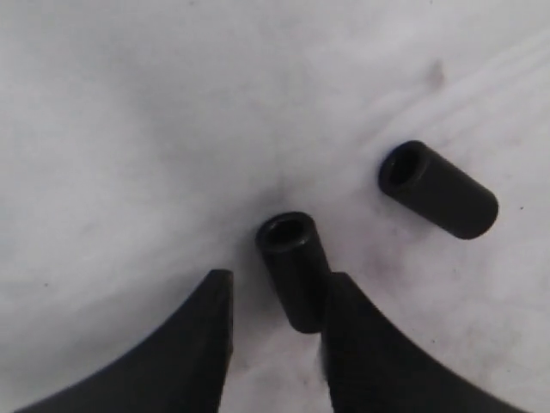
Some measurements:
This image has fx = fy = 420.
The short black cylindrical metal sleeve at column 417, row 176 — real length? A rough figure will do. It's 0.04 m long.
